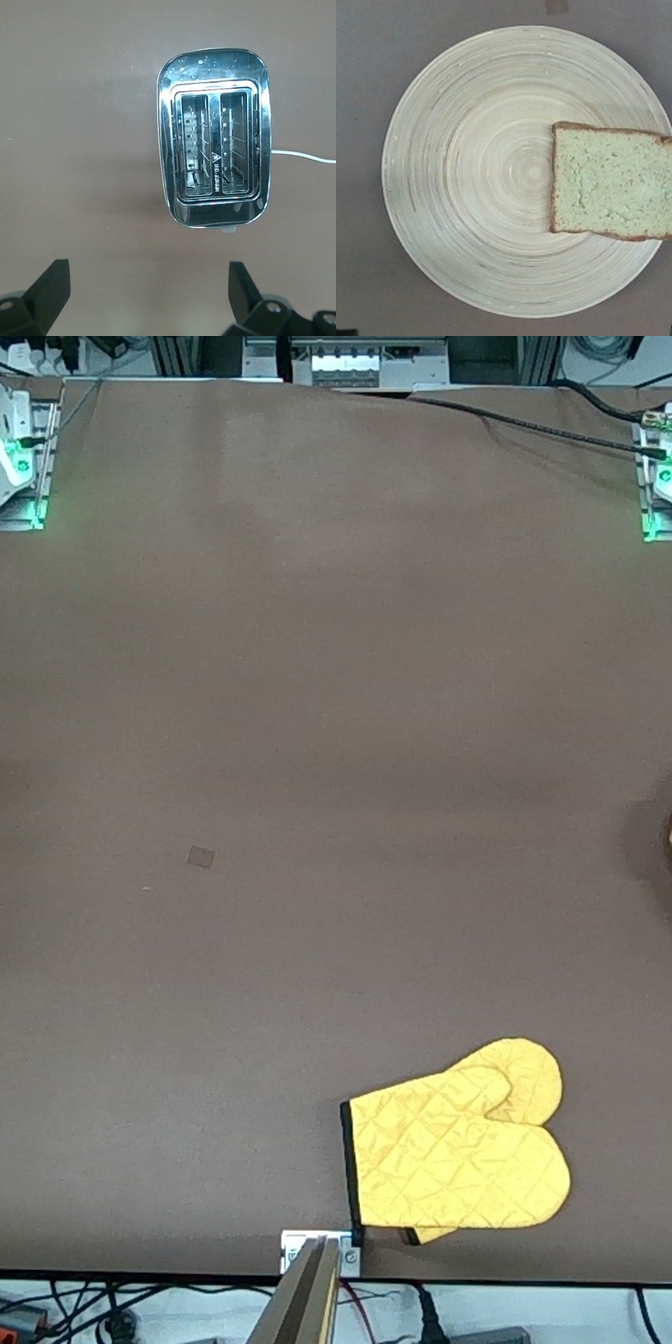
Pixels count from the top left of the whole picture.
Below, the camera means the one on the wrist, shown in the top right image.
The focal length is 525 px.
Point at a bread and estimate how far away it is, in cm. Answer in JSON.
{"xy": [621, 181], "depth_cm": 52.1}
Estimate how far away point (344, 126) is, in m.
0.575
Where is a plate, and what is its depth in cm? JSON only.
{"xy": [481, 187], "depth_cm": 56.4}
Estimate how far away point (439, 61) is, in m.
0.521
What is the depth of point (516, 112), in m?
0.552
